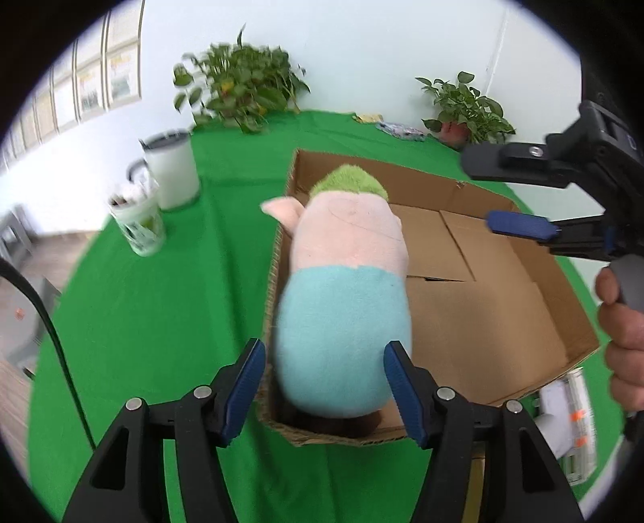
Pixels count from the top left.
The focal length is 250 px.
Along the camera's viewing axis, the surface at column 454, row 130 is 81.3 centimetres out.
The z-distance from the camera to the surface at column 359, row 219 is 15.0 centimetres.
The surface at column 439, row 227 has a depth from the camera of 36.7 centimetres.
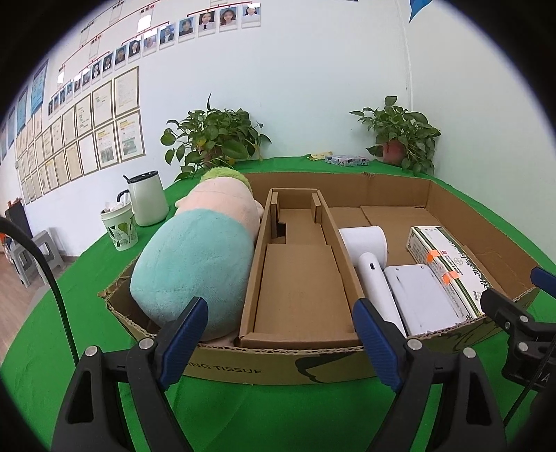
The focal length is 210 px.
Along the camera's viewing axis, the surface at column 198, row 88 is 89.9 centimetres out.
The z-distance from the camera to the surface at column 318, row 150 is 108.3 centimetres.
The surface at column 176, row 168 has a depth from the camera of 113.7 centimetres.
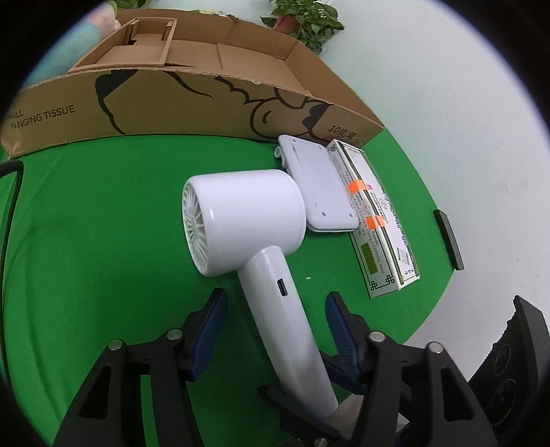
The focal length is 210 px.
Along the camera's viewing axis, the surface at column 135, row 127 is 12.5 centimetres out.
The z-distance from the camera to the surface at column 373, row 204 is 19.6 centimetres.
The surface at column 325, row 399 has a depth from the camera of 9.0 centimetres.
